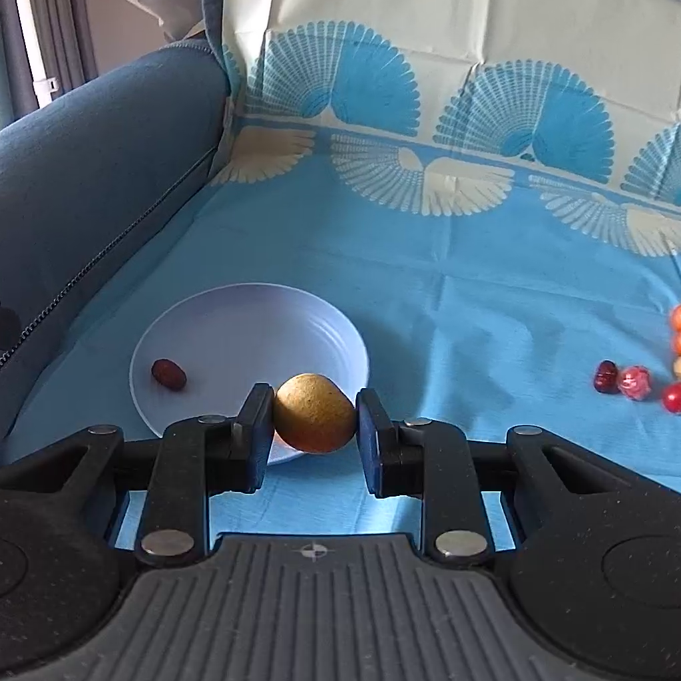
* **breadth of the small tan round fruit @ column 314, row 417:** 2 centimeters
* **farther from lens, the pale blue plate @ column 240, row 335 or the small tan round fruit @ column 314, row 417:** The pale blue plate
